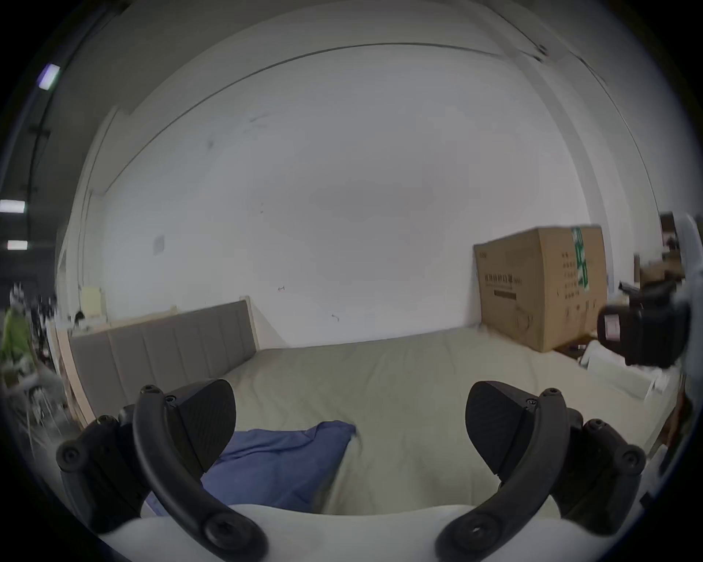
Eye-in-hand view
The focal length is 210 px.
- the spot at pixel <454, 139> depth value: 3.7 feet
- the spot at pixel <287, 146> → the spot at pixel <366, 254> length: 3.3 feet
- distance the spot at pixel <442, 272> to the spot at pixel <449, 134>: 3.3 feet
